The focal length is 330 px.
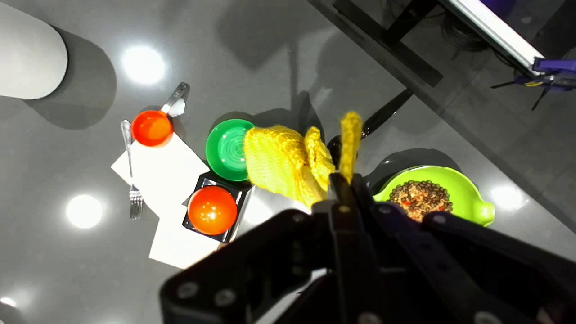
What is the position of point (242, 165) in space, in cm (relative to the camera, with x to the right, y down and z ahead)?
(-9.2, 0.7, 66.5)

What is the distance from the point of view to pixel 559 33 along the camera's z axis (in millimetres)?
722

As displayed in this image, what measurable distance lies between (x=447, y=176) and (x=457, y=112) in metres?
1.15

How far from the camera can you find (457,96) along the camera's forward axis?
5.280 ft

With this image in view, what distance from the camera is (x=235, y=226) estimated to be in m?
0.66

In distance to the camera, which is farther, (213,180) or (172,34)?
(172,34)

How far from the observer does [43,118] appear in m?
0.70

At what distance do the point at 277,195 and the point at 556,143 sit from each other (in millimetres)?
1656

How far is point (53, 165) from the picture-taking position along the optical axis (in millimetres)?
705

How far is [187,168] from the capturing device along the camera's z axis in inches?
26.99

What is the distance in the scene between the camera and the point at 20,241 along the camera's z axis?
2.373 ft

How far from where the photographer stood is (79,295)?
725mm

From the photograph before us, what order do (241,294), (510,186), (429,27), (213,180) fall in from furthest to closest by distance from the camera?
(429,27)
(510,186)
(213,180)
(241,294)

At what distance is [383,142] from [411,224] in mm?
574

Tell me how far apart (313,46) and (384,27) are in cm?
107.8

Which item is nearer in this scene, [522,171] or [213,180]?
[213,180]

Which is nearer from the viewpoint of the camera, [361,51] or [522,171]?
[361,51]

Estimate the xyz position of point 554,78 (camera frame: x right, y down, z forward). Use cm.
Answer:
(57.9, -18.3, 72.1)

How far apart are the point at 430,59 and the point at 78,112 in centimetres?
149.1

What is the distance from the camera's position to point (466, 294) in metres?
0.08

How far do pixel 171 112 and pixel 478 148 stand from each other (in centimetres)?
150.6

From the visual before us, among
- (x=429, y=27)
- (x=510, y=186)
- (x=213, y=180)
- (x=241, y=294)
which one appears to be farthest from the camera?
(x=429, y=27)

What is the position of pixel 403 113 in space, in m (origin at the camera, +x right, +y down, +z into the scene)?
(0.232, -0.098, 0.665)
